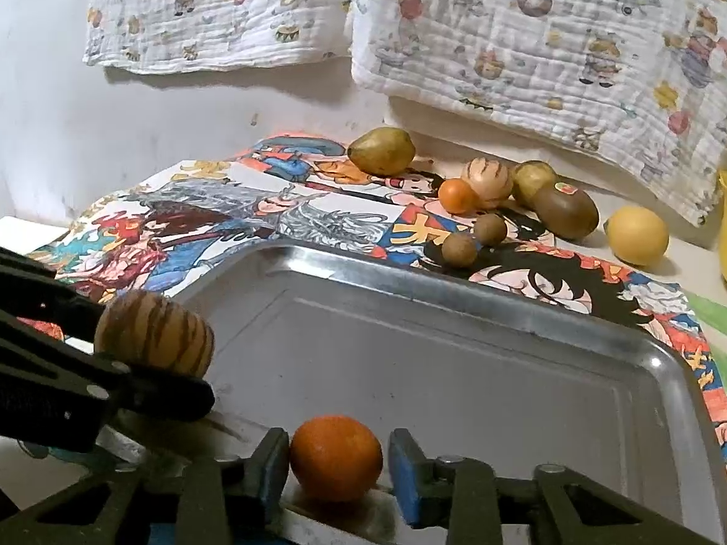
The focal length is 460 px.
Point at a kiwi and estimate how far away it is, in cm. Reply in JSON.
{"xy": [562, 208], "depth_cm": 37.6}
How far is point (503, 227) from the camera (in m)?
0.357
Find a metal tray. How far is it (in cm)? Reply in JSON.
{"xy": [507, 381], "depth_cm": 23.3}
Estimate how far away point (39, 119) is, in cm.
79.4
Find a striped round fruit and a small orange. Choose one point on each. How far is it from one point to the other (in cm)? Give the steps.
Striped round fruit: pixel (143, 328), depth ≈ 16.7 cm
Small orange: pixel (335, 456), depth ≈ 13.9 cm
Offset across the image ≈ 8.4 cm
Depth offset = 16.7 - 13.9 = 2.8 cm
Straight-line distance = sqrt(offset across the image^2 + depth offset^2) = sqrt(8.4^2 + 2.8^2) = 8.9 cm
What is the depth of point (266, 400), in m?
0.216
